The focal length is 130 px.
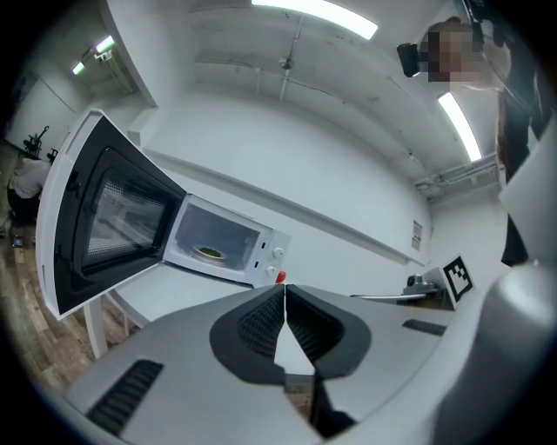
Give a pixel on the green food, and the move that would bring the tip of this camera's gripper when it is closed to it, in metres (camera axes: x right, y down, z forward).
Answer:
(210, 253), offset (-0.295, 0.075, 0.387)

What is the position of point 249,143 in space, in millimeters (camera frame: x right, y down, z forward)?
(-380, -987, 1478)

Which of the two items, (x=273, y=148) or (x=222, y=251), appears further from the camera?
(x=273, y=148)

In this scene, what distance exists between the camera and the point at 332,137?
1733mm

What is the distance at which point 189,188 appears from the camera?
4.595 feet

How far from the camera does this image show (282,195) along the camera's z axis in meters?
1.49

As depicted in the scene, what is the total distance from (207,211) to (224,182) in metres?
1.25

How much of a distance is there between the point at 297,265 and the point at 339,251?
623 millimetres

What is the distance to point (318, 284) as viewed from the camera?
1555mm

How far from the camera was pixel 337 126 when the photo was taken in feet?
5.88

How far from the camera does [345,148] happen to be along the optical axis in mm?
1753

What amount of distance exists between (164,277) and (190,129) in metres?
1.98

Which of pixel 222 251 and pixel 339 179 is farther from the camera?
pixel 339 179

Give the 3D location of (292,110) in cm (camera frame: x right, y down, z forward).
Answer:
(20.3, -173.0, 166.2)

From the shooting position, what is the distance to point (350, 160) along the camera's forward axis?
1743 millimetres

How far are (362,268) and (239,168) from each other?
2154 millimetres

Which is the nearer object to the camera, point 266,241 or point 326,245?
point 266,241

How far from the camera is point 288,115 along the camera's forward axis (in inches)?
64.38
